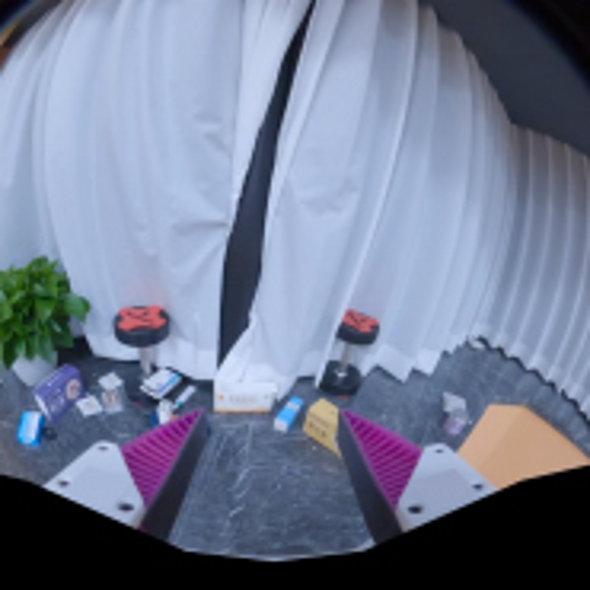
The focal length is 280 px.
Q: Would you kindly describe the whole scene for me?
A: An open gripper with magenta ridged pads faces a dark, marbled floor scattered with small boxes and packets. Long white curtains hang behind, with a narrow dark gap between them. A leafy plant stands on the left, and two red and black dumbbell-like objects stand upright near the curtains.
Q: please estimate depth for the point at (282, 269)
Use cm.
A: 68.9
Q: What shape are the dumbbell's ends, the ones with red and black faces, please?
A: They look roundish, like thick discs.
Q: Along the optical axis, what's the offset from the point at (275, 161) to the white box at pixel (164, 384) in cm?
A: 10.7
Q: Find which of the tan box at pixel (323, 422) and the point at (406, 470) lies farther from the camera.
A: tan box at pixel (323, 422)
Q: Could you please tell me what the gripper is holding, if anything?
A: Nothing, it's empty.
